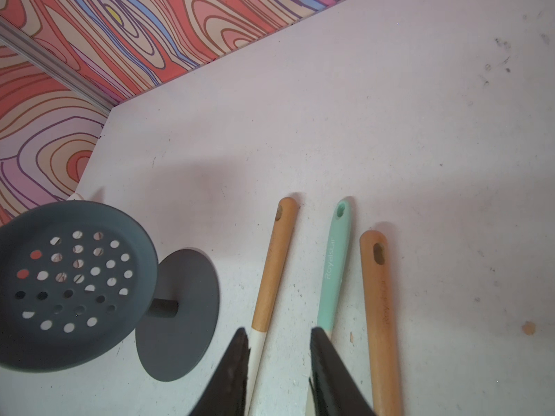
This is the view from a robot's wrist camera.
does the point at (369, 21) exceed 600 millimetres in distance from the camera no
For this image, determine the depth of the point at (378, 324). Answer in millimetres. 181 millimetres from the camera.
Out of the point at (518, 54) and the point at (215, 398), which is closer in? That's the point at (215, 398).
